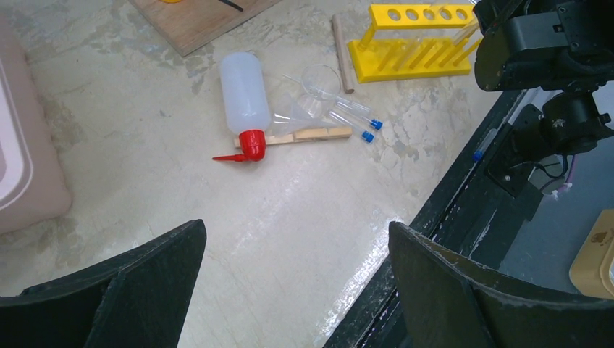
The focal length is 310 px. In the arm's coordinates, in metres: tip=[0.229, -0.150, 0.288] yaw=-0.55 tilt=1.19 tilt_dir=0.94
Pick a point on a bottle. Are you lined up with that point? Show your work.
Bottle: pixel (248, 112)
Spot straight below the gripper: (258, 264)
Error right in the picture: about -0.029 m
Error up in the picture: about 0.186 m
Picture right, in the arm's axes = (cos(yaw), sin(yaw)) = (cos(-0.55), sin(-0.55)) = (0.853, -0.523)
Picture up, in the arm's axes = (-sin(yaw), cos(yaw)) = (0.523, 0.853)
Move = error right * picture right + error up * picture up = -0.029 * (0.853, -0.523) + 0.186 * (0.523, 0.853) = (0.073, 0.174) m
Goal = tip + move = (0.229, -0.150) + (0.073, 0.174) = (0.302, 0.024) m
Distance to move = sqrt(0.073^2 + 0.174^2) = 0.189 m
Lined up (within 0.02 m)? 0.189 >= 0.02, so no
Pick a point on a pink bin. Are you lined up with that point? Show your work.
Pink bin: pixel (30, 177)
Spot straight below the gripper: (258, 264)
Error right in the picture: about -0.195 m
Error up in the picture: about 0.054 m
Picture right, in the arm's axes = (cos(yaw), sin(yaw)) = (cos(-0.55), sin(-0.55)) = (0.853, -0.523)
Picture up, in the arm's axes = (-sin(yaw), cos(yaw)) = (0.523, 0.853)
Move = error right * picture right + error up * picture up = -0.195 * (0.853, -0.523) + 0.054 * (0.523, 0.853) = (-0.138, 0.148) m
Goal = tip + move = (0.229, -0.150) + (-0.138, 0.148) = (0.091, -0.002) m
Distance to move = sqrt((-0.138)^2 + 0.148^2) = 0.202 m
Lined up (within 0.02 m)? 0.202 >= 0.02, so no
